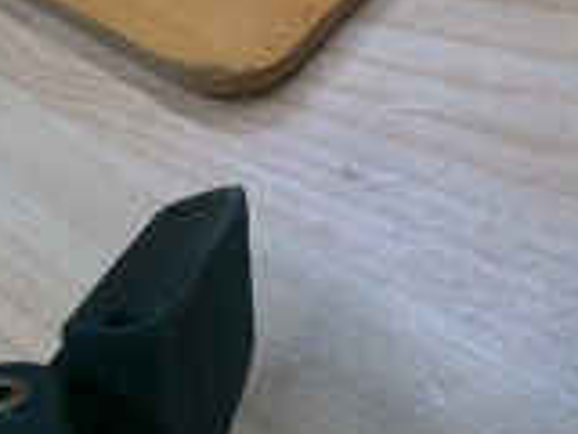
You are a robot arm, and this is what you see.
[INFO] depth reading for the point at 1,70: 15 centimetres
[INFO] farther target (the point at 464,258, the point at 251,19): the point at 251,19
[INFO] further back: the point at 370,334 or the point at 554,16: the point at 554,16
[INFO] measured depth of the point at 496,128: 13 centimetres
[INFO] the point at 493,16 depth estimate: 14 centimetres
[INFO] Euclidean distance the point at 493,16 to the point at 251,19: 4 centimetres
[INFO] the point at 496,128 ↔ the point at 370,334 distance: 4 centimetres
